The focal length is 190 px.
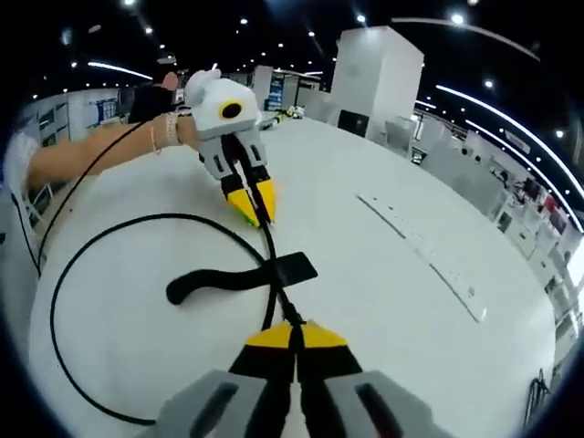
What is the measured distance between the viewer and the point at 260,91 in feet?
16.05

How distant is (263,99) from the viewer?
509.1 cm

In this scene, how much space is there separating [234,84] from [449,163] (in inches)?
38.24

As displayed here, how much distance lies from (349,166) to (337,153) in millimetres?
107

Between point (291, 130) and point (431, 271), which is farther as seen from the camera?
point (291, 130)

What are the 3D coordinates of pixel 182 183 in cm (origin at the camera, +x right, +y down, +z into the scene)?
(-19.4, -8.3, 28.4)

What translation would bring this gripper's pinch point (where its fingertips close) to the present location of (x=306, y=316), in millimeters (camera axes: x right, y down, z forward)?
(-2, 13, 18)

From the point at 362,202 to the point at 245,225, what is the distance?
0.20 m

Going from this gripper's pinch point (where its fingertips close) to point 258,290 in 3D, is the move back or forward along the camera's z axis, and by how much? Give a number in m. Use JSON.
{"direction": "forward", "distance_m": 0.031}

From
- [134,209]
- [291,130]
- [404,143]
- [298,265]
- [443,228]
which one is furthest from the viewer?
[404,143]

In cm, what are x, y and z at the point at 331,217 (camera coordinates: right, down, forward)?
(5.1, -2.0, 26.0)

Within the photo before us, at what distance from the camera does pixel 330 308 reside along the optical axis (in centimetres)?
15.4

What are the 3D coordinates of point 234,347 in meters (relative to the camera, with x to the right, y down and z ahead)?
(-0.043, 0.083, 0.116)

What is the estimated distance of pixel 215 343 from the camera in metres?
0.12

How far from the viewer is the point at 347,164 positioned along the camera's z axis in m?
0.47

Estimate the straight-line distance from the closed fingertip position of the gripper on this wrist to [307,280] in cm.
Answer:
4.8

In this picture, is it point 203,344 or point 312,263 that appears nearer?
point 203,344

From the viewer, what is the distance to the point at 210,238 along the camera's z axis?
196 mm

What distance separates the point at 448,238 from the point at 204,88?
437mm

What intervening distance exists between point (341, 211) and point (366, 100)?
9.150 feet

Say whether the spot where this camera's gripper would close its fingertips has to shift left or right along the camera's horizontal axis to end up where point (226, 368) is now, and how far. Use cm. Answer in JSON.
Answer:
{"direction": "left", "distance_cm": 5.8}

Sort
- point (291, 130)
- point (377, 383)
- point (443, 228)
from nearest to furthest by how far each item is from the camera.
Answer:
point (377, 383)
point (443, 228)
point (291, 130)

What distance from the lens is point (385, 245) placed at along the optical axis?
0.758 ft

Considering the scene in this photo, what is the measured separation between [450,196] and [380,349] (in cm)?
62.7

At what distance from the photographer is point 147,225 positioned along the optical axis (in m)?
0.19

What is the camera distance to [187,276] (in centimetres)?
13.6

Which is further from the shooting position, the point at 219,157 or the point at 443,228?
the point at 443,228
